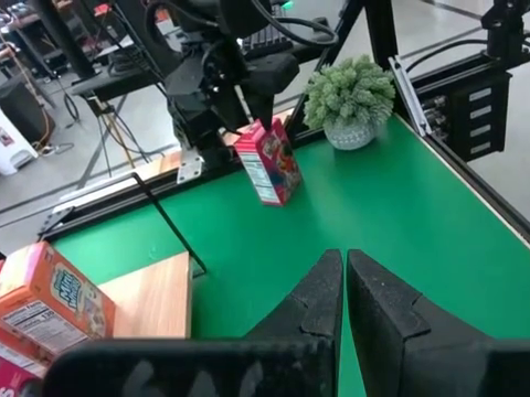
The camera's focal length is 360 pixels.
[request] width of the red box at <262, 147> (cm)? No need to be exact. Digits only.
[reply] 8
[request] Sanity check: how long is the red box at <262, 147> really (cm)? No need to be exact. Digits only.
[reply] 13
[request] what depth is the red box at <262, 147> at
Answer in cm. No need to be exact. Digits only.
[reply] 52
